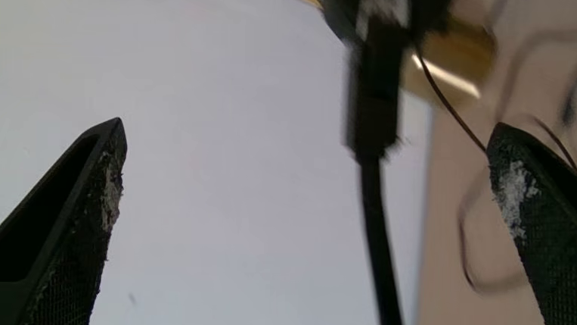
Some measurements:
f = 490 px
Which is the more distant of the point at [539, 57] and the point at [523, 198]?
The point at [539, 57].
Work out how far the point at [539, 57] is from the point at [555, 239]. (Unit: millimetres)
538 millimetres.
the point at [302, 28] vs the point at [482, 295], which is further away
The point at [302, 28].
